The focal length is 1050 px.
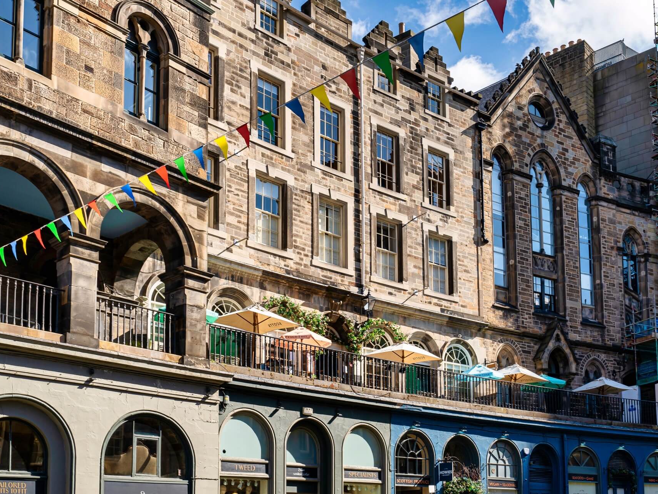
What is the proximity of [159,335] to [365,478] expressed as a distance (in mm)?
7694

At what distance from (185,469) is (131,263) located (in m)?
4.81

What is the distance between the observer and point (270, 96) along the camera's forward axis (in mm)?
29120

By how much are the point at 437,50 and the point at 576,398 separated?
485 inches

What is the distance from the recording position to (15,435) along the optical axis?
17674 millimetres

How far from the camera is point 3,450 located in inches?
688

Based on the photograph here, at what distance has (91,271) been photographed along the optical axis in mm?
19106

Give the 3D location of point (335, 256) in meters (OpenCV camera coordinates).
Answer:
(0.18, 0.27, 29.91)

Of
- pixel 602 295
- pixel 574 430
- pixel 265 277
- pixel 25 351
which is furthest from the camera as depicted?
pixel 602 295

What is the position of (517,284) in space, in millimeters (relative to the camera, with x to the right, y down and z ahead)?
(6438, 1260, 35648)

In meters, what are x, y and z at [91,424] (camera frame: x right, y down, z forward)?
(-4.20, 3.13, 18.54)

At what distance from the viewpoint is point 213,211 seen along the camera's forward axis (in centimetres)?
2643

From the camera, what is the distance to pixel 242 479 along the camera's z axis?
22.9 metres

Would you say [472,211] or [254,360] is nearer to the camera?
[254,360]

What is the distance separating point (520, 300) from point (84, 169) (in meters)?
19.8

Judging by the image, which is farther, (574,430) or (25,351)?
(574,430)

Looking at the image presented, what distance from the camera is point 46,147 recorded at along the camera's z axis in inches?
739

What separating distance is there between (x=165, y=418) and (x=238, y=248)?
745 centimetres

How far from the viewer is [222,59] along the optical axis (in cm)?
2750

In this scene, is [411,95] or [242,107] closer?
[242,107]

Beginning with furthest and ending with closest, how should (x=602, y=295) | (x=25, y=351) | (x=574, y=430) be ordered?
(x=602, y=295) > (x=574, y=430) > (x=25, y=351)

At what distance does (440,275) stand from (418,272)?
130 centimetres

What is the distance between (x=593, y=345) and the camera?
37442 millimetres
